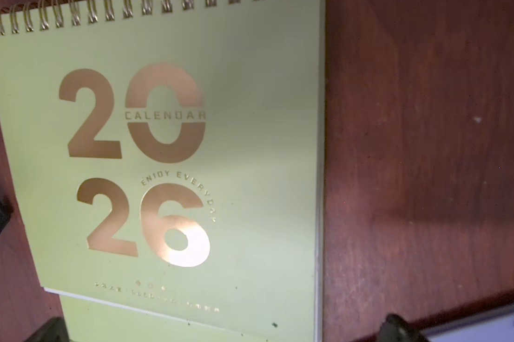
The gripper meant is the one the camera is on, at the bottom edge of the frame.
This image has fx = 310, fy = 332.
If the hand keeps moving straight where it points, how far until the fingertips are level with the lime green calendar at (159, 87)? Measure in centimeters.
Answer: 6.3 cm.
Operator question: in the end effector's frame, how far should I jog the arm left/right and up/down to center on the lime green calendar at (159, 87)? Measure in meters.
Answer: Left by 0.029 m, up by 0.055 m.
